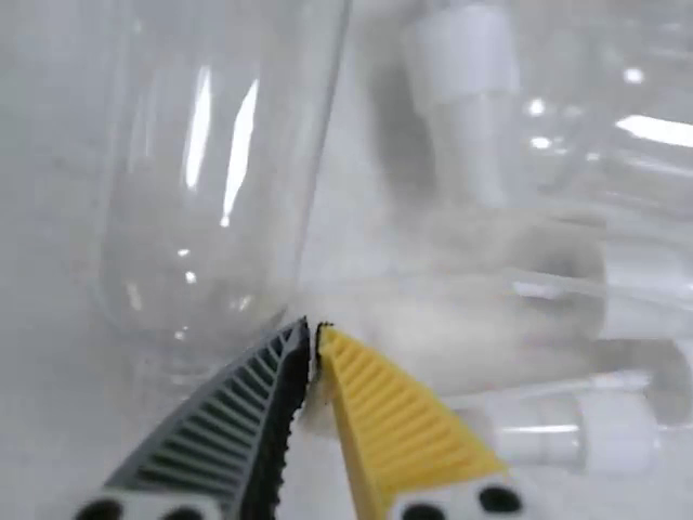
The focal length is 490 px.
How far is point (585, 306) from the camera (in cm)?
12.8
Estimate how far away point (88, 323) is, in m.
0.133
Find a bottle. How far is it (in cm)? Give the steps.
Pixel: (224, 81)
Edges: (105, 172), (311, 193)
Span in the image = √((311 − 105)² + (193 − 172)²) = 207 px
Real span ≈ 5.3 cm
Distance from the camera = focal length × real span ÷ span in the image = 490 × 5.3 ÷ 207 = 12.5 cm
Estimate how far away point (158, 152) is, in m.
0.125
